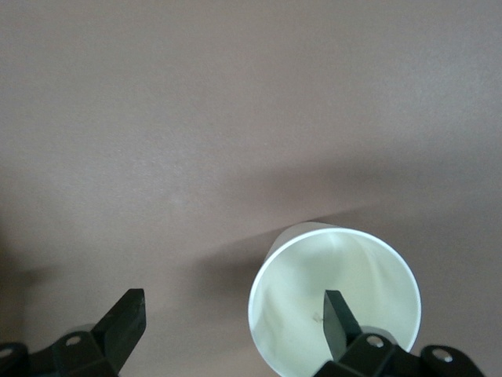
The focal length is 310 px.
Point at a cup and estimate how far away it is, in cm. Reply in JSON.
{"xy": [314, 258], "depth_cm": 21.4}
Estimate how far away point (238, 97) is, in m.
0.213
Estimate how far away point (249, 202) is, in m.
0.217
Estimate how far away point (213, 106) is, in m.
0.214
